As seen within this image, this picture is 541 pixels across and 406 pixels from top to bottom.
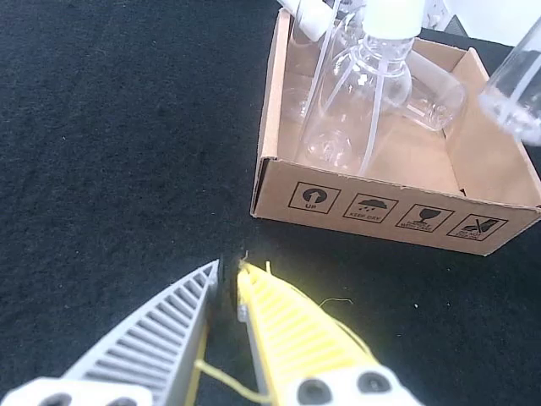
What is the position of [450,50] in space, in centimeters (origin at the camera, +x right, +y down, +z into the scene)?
(14.3, -11.2, 29.2)

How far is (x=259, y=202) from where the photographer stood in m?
0.21

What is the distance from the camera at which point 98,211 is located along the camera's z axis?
0.21m

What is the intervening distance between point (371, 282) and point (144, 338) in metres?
0.16

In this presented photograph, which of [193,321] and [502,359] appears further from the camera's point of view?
[502,359]

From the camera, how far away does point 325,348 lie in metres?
0.09

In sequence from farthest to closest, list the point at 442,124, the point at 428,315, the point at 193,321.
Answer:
the point at 442,124
the point at 428,315
the point at 193,321

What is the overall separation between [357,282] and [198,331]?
13.5cm

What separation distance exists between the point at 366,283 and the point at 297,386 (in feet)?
0.50

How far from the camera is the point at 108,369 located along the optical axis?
0.271 feet

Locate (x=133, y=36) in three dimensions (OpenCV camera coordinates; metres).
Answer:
(-0.101, -0.127, 0.302)

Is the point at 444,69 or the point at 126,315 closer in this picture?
the point at 126,315

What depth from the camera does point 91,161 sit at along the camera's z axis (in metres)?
0.23

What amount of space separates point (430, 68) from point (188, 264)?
8.89 inches

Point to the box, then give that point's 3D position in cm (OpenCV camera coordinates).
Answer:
(389, 212), at (7.0, 0.8, 21.1)

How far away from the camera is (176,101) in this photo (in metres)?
0.27

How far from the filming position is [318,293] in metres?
0.21

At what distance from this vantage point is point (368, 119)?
202mm
